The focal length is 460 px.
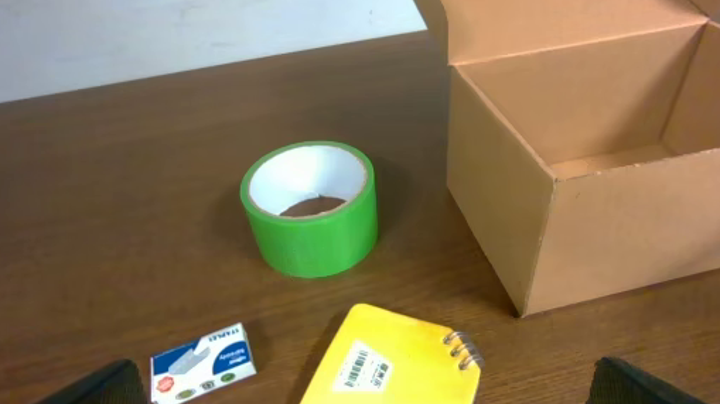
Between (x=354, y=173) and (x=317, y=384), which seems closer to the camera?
(x=317, y=384)

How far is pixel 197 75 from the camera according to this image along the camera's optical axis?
568 millimetres

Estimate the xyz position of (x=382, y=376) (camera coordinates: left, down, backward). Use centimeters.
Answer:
(-1.2, 9.0, -23.1)

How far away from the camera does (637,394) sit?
0.08 metres

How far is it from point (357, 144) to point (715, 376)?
1.000ft

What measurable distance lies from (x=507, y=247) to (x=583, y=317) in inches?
2.42

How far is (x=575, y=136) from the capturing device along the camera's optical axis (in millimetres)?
355

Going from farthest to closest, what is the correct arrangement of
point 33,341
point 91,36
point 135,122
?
point 91,36, point 135,122, point 33,341

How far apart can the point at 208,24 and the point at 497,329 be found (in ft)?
1.59

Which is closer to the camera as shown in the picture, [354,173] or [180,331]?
[180,331]

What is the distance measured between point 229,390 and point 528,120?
27.2 cm

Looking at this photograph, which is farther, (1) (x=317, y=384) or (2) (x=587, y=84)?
(2) (x=587, y=84)

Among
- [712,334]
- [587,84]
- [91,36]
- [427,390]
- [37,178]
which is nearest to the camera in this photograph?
[427,390]

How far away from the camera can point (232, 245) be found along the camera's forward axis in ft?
1.11

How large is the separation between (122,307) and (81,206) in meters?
0.14

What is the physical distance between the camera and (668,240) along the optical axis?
243mm

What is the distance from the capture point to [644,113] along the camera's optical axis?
353mm

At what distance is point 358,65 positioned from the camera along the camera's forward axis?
547 mm

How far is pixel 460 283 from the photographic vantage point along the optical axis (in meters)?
0.29

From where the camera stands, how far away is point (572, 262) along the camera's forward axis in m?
0.24

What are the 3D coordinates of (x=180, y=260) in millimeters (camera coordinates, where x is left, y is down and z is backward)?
(129, 42, -332)

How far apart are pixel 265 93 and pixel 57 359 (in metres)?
0.33

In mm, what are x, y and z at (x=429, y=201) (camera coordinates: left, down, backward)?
(-54, 0, -354)
